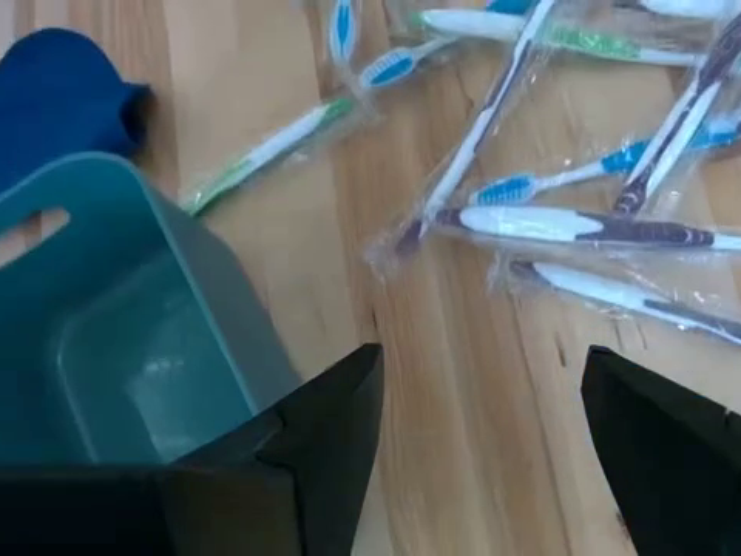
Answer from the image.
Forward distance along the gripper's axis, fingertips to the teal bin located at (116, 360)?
~13.4 centimetres
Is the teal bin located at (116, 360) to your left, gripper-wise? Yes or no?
yes
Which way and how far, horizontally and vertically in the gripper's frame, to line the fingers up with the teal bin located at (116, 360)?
left by 17.9 centimetres, then down by 7.6 centimetres
